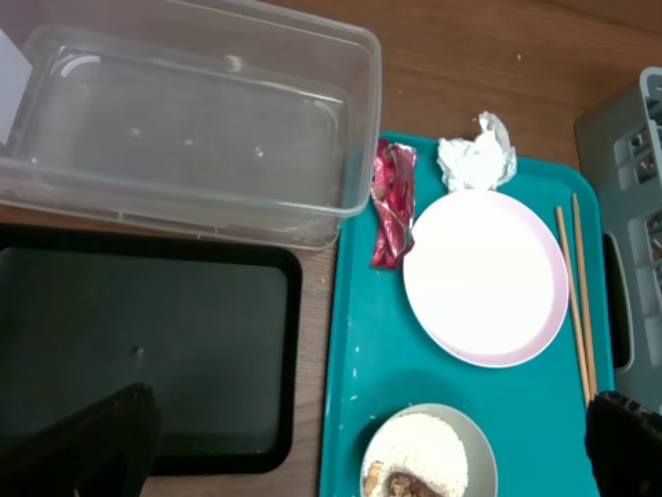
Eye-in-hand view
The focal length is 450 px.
direction to move the black tray seen at [77, 312] to reach the crinkled red wrapper, left or right: right
The sideways direction that takes the gripper toward the bowl seen at [479, 453] is right.
The way the bowl seen at [479, 453] must go, vertically in the frame, to land at the black tray seen at [77, 312] is up.
In image terms, the vertical direction the black tray seen at [77, 312] must move to reach the crinkled red wrapper is up.
